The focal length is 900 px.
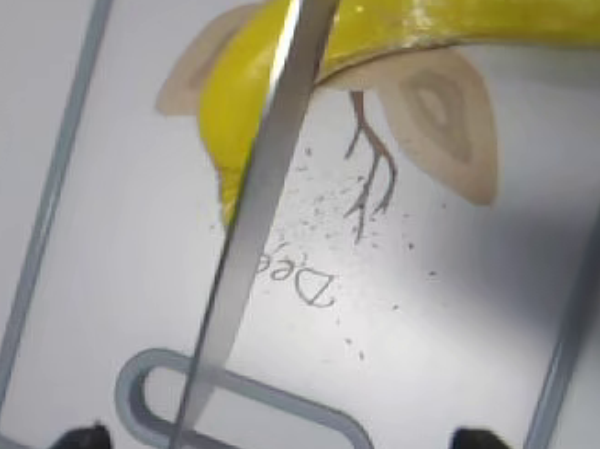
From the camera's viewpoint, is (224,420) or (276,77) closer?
(276,77)

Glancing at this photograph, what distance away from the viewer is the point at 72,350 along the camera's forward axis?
0.386 meters

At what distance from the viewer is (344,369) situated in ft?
1.160

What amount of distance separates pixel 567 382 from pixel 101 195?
200 mm

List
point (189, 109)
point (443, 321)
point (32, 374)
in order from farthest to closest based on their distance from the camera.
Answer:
point (32, 374)
point (189, 109)
point (443, 321)

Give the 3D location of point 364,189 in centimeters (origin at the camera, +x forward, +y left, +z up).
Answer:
(34.8, -2.5, 1.3)

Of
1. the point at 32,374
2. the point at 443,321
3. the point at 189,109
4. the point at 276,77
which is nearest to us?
the point at 276,77

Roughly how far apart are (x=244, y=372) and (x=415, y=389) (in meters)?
0.069

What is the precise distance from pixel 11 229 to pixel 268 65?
14.7 cm

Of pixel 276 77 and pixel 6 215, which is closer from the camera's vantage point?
pixel 276 77

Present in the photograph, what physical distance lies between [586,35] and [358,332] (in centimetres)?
13.4

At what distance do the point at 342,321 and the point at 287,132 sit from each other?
0.077 meters

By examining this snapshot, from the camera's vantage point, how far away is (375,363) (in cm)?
35.0

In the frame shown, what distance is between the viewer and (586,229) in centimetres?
32.9

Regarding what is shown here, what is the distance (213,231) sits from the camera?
0.366m

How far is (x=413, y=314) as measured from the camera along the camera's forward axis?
1.134 ft

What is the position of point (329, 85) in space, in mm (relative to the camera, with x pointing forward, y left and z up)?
(351, -11, 54)

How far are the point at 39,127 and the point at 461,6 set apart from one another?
0.187 metres

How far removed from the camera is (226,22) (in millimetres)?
361

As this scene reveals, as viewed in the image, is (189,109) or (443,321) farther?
(189,109)

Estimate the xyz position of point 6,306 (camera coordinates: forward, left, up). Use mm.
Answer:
(396, 131, -37)

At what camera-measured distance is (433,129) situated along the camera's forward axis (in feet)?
1.118

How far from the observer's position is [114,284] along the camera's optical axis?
379 mm
